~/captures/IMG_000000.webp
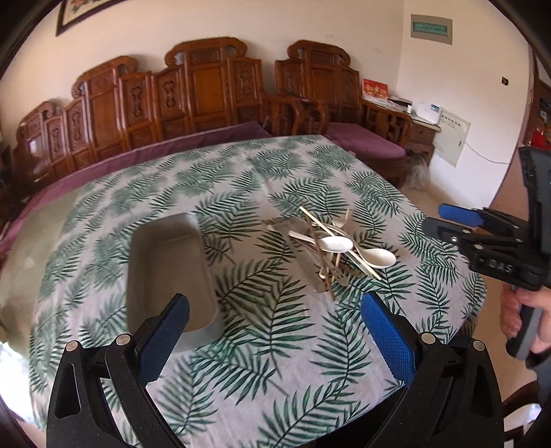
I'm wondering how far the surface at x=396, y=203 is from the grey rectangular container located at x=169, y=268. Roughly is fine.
53 cm
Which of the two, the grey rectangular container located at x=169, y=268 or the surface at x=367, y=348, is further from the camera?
the grey rectangular container located at x=169, y=268
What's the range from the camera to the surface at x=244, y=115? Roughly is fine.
120 cm
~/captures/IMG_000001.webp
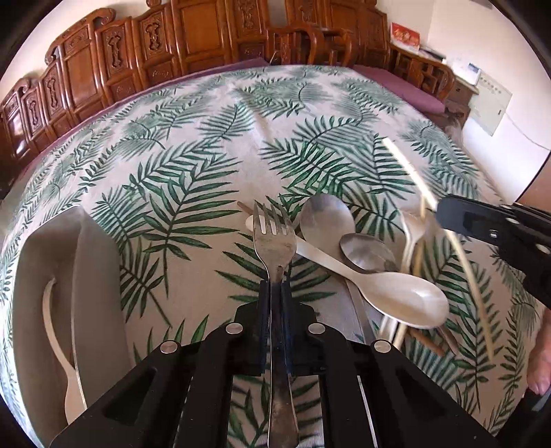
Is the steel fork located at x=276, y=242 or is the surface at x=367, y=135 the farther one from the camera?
the surface at x=367, y=135
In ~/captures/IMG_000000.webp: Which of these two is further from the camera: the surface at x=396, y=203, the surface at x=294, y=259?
the surface at x=396, y=203
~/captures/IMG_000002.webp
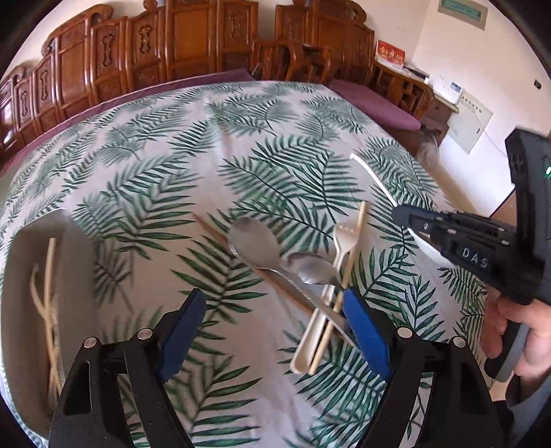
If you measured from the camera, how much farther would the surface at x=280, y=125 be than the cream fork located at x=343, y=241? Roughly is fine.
14 cm
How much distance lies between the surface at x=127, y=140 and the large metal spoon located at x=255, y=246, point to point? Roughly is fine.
30 cm
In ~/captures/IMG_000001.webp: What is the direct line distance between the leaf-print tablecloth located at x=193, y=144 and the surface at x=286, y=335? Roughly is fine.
23 cm
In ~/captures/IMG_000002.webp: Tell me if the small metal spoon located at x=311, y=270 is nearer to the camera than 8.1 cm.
no
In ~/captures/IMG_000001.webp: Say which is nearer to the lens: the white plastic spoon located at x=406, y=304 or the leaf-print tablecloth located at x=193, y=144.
the white plastic spoon
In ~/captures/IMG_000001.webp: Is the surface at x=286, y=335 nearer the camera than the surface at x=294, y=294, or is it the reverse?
the surface at x=286, y=335
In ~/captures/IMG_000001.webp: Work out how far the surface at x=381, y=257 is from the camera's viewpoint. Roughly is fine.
15 cm
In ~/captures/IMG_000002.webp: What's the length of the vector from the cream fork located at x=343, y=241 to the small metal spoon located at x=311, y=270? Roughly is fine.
4 cm
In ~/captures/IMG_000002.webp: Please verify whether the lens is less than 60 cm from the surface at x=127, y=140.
yes
